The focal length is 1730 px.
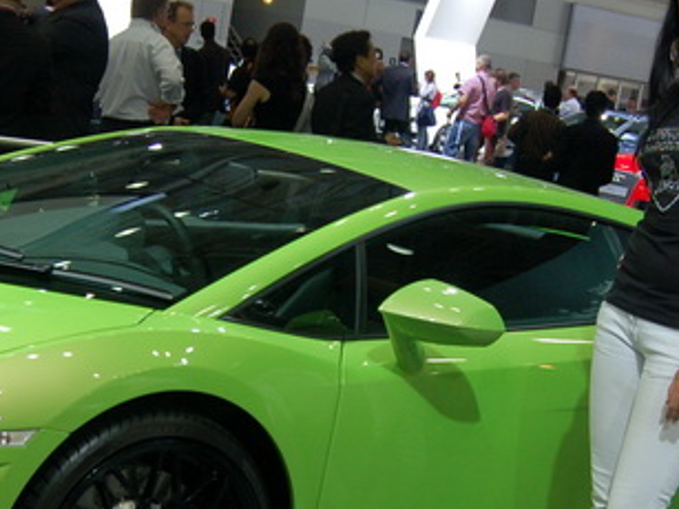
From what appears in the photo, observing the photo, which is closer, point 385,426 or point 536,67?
point 385,426

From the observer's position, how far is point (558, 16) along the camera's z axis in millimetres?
34541

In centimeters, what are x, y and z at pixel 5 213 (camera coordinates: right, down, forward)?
(-76, -9, 390)

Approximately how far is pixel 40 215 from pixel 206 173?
0.40 m

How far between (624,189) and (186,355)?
563 inches

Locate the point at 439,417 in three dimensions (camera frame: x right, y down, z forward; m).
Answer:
(0.21, 0.34, 3.62)

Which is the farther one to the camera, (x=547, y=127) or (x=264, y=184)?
(x=547, y=127)

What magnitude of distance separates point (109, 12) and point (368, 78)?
60.6 feet

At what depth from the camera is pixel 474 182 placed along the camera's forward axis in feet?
13.2

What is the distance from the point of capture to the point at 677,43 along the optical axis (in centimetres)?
364

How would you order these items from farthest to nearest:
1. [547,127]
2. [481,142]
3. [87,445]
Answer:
[481,142]
[547,127]
[87,445]

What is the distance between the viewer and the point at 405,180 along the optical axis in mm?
3943

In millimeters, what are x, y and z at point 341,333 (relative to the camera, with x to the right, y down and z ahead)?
(4, 162, 3579)

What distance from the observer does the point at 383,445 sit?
3544 mm

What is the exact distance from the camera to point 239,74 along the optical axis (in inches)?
540

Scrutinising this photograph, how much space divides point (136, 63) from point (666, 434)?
193 inches

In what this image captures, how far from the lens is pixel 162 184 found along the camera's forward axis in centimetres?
394

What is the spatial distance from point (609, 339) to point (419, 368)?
0.39m

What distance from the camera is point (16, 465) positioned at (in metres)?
3.02

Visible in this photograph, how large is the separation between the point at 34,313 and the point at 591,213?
1.50m

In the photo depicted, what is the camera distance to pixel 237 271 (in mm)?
3523

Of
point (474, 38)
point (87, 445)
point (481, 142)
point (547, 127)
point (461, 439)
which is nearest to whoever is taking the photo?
point (87, 445)

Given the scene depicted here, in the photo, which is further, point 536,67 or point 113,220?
point 536,67
